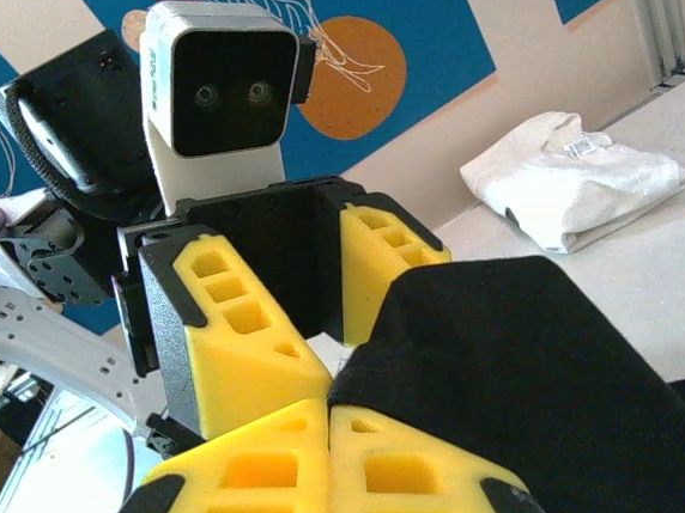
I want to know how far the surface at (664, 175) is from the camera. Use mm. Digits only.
482
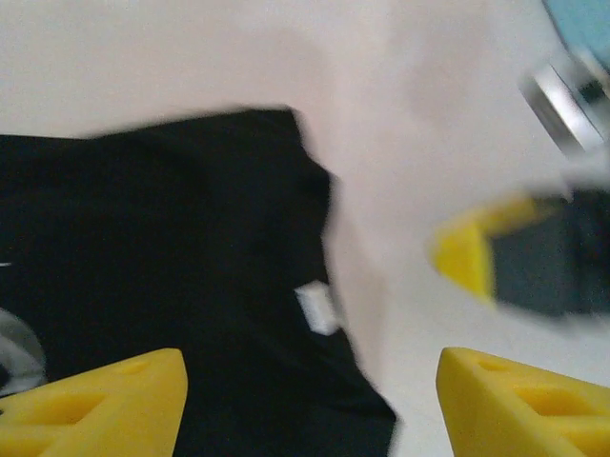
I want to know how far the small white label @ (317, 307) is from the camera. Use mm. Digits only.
222
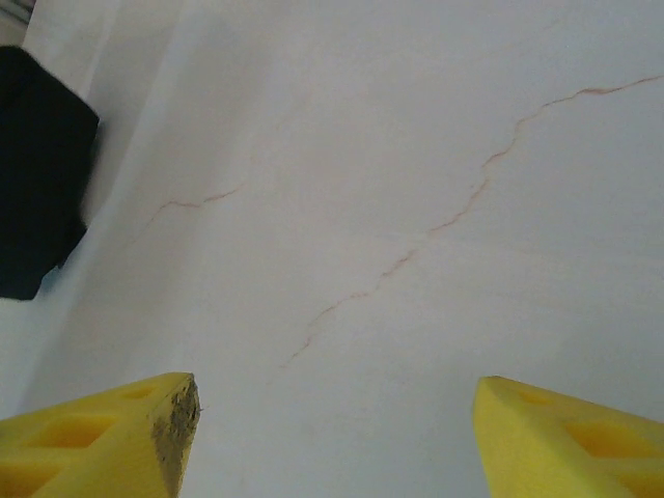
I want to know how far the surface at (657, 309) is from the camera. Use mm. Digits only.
131
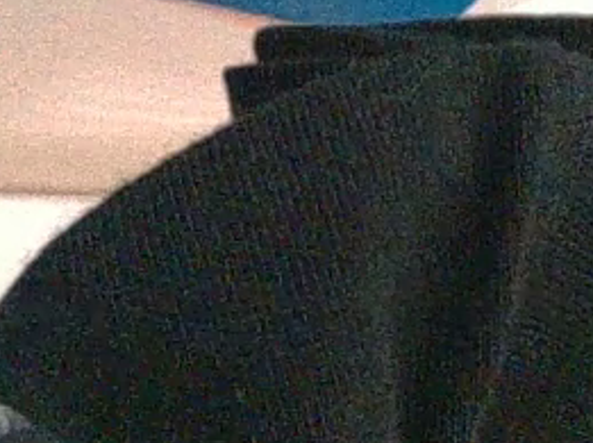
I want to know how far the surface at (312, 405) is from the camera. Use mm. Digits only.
65
